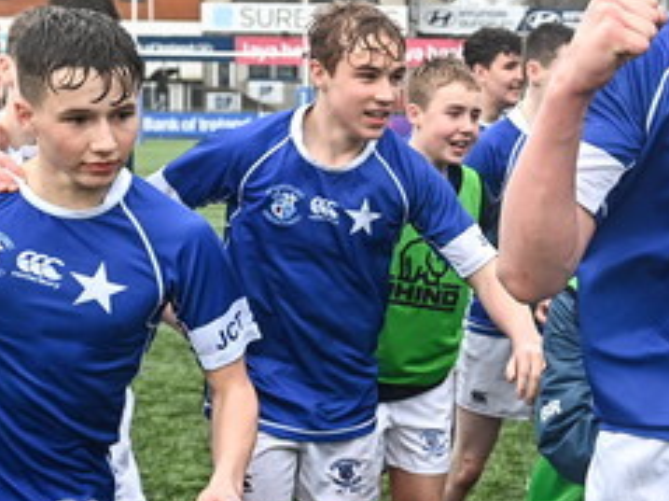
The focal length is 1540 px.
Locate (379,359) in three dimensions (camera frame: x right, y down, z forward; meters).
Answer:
(0.15, 0.37, 5.25)

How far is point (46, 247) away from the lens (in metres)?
3.44

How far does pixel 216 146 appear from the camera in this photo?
482 centimetres

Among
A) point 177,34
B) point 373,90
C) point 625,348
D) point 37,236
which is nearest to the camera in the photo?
point 625,348

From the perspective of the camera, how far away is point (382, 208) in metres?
4.74

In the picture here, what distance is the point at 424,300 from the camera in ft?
17.8

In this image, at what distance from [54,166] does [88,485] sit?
70 centimetres

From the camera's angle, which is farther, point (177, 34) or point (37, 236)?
point (177, 34)

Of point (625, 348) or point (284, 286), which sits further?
point (284, 286)

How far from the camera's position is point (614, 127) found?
8.91ft

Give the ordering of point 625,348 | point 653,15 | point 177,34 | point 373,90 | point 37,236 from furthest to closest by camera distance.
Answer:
point 177,34 > point 373,90 > point 37,236 > point 625,348 > point 653,15

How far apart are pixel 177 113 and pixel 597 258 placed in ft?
153

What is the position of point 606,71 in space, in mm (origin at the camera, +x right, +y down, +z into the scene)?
(428, -286, 2413)

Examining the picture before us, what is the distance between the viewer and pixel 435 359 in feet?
17.6

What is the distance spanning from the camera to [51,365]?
343cm

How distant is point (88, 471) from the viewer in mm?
3527

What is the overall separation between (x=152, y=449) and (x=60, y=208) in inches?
220

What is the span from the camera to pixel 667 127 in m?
2.72

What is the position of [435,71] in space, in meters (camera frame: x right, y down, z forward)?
(0.39, -0.69, 5.94)

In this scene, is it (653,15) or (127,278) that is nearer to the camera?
(653,15)

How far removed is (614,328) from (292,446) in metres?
2.01

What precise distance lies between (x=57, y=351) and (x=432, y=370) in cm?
210

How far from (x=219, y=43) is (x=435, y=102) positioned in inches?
2187
